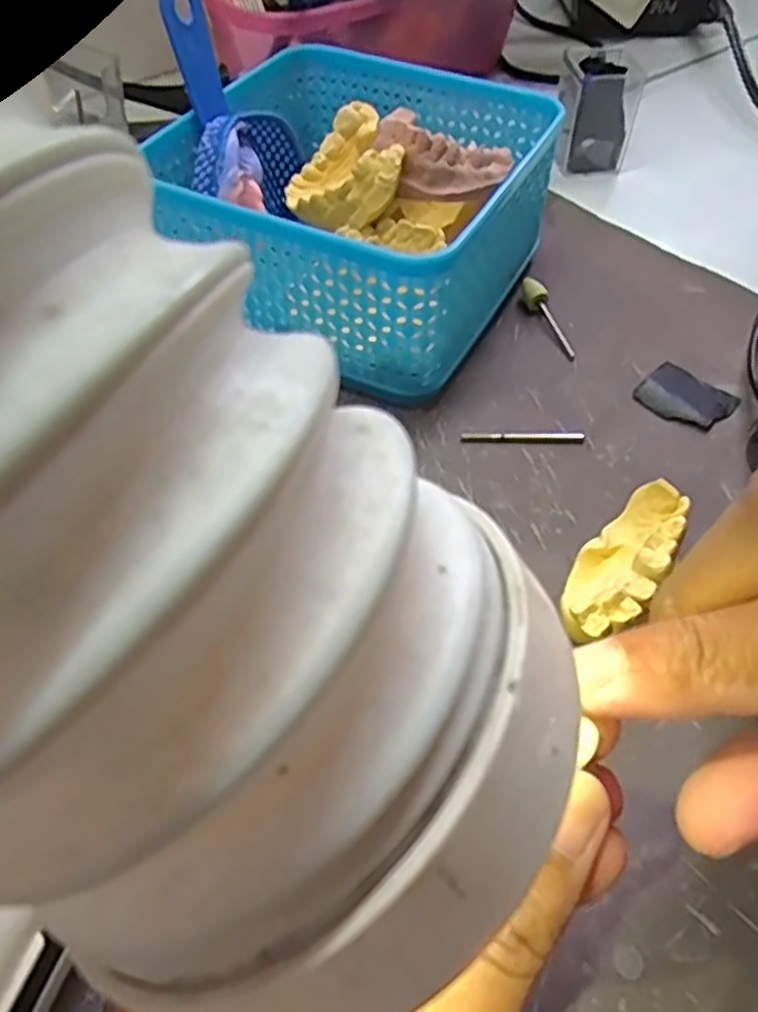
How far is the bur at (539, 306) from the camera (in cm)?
30.0
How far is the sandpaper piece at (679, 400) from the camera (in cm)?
27.5
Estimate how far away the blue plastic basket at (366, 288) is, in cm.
29.7
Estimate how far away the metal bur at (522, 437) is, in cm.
26.1
